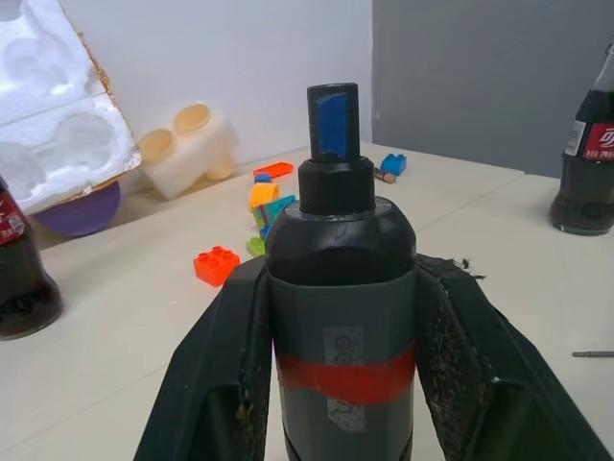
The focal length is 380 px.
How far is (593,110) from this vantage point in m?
0.331

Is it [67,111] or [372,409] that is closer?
[372,409]

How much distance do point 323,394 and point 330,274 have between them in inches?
1.10

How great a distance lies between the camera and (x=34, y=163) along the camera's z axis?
39.4cm

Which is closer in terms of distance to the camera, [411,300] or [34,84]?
[411,300]

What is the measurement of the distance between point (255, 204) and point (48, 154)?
0.755ft

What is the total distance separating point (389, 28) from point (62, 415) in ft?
2.697

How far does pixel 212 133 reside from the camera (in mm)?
548

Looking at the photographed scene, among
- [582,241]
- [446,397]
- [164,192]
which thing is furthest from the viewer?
[164,192]

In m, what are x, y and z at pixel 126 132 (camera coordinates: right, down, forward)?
(-0.208, -0.120, 0.441)

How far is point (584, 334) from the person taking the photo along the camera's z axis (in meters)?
0.246

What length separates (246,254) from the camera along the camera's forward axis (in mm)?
379

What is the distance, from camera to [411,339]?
8.3 cm

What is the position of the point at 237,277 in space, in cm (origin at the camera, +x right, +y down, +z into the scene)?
(-1.5, 0.9, 8.3)

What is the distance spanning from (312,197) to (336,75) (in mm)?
771

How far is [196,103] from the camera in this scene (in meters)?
0.562

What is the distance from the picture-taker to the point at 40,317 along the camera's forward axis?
29.0 centimetres

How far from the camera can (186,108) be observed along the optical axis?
1.845 ft

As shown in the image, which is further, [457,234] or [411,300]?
[457,234]

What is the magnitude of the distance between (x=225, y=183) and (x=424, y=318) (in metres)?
0.545

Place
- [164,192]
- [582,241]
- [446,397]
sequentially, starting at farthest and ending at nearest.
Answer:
[164,192]
[582,241]
[446,397]

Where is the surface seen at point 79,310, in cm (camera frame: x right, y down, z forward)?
(-18.8, 6.3, 31.4)

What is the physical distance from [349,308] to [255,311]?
1.8 cm
